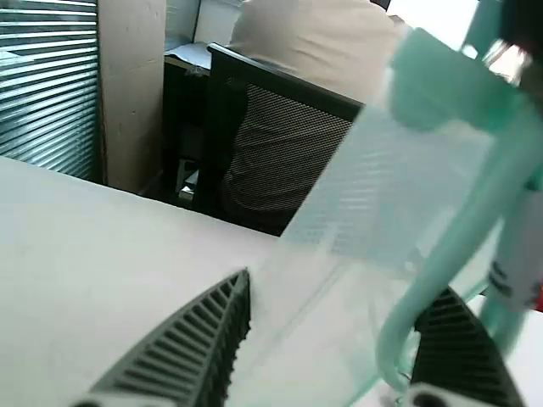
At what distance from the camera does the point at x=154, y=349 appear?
9 cm
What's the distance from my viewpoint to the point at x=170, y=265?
39 cm
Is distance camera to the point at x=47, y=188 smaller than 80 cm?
yep
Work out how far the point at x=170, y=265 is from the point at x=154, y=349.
31 cm
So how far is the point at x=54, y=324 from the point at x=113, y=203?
17 cm
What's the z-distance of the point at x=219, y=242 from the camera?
44 cm
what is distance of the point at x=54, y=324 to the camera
30 cm
